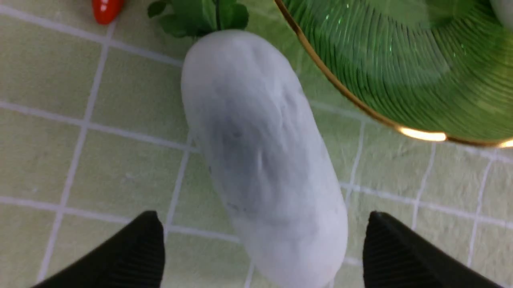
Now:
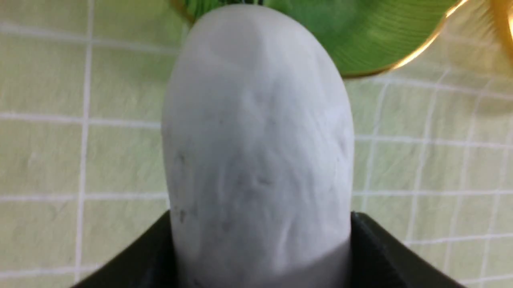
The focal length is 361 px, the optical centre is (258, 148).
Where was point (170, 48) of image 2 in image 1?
hidden
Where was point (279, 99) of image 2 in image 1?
moved
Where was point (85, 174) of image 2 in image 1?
[175, 204]
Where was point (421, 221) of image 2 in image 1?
out of view
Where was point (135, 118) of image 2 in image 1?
hidden
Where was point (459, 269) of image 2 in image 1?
out of view
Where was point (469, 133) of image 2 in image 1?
out of view
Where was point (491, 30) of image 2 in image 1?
out of view
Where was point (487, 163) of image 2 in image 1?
out of view
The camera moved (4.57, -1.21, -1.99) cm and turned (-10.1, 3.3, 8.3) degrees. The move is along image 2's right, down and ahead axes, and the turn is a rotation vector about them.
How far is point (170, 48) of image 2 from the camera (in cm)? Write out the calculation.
In image 1: hidden, so can't triangulate
Estimated depth ≈ 20.4 cm
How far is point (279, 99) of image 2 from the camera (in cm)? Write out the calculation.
In image 1: it moved, so can't triangulate
Estimated depth ≈ 8.8 cm
